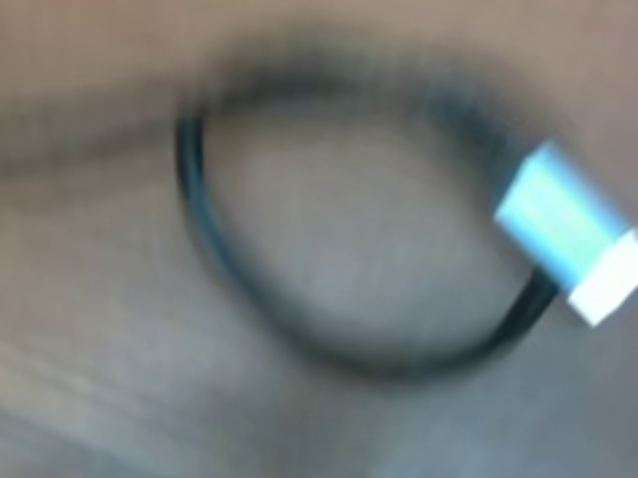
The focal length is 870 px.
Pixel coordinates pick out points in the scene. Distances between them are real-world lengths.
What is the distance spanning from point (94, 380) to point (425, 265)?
0.227ft

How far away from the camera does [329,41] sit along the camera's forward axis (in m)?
0.19

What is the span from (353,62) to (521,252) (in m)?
0.05

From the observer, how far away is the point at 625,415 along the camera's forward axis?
171 millimetres

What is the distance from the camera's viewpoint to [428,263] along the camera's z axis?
178 millimetres

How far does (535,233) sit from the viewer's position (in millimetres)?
177

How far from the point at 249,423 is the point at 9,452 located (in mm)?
48

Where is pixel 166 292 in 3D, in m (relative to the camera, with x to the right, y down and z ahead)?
(-0.031, 0.011, 0.174)

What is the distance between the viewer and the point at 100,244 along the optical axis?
0.578 ft

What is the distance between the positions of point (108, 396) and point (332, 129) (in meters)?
0.07

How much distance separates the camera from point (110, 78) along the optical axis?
188 millimetres

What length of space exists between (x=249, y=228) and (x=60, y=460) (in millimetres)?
60

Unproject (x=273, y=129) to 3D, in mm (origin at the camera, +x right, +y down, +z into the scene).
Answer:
(-10, -23, 186)

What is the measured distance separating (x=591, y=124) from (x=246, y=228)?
0.236 feet

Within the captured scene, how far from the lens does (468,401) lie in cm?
17.0

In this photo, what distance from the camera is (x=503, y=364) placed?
0.566 feet

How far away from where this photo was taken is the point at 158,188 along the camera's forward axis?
18.1 cm

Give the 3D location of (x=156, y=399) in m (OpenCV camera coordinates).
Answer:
(-0.032, 0.031, 0.167)
